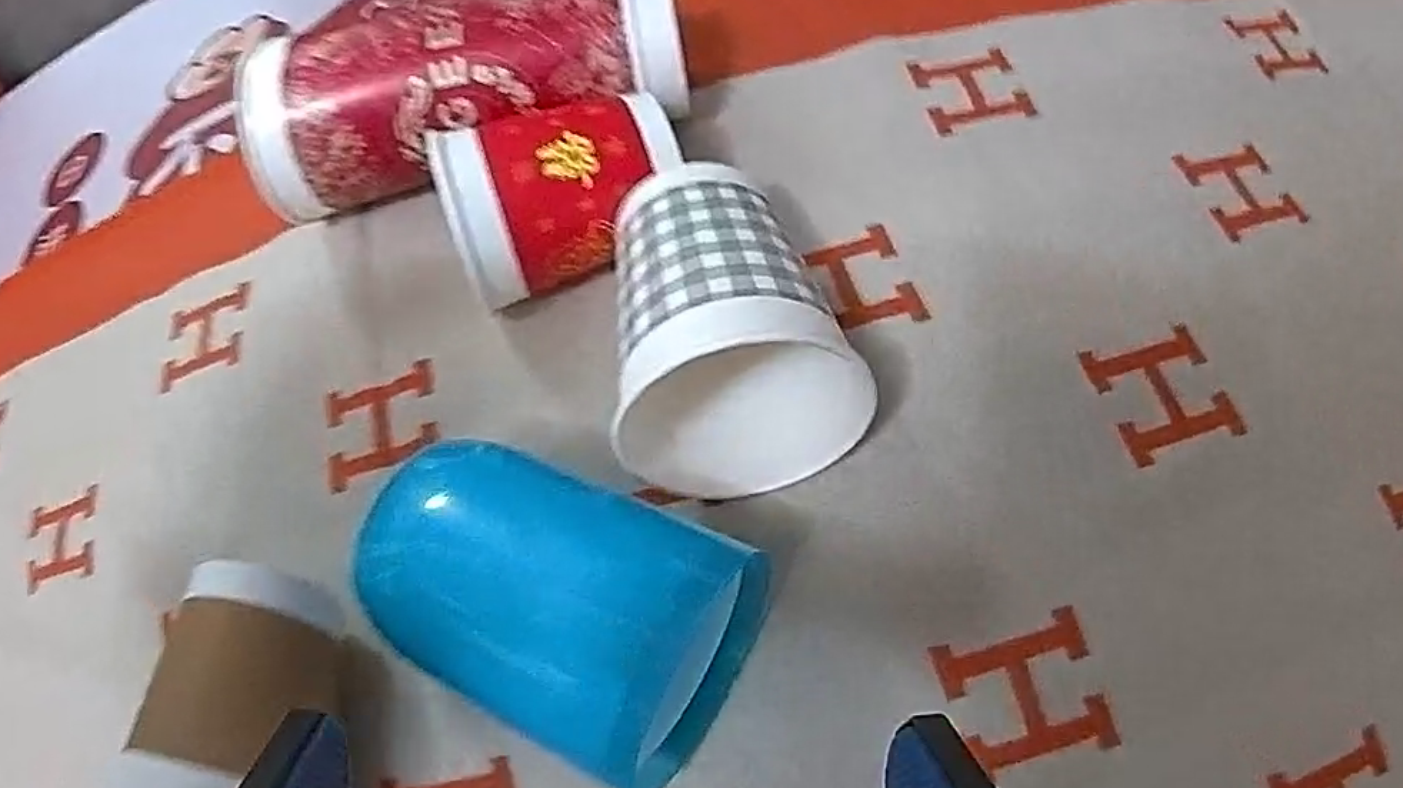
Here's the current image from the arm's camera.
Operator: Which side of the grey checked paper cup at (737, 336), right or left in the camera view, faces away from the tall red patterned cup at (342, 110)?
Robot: Right
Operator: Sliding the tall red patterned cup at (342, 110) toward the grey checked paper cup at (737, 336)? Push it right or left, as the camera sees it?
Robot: Right
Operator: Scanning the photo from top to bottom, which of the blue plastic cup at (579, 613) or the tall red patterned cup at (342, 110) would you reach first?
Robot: The tall red patterned cup
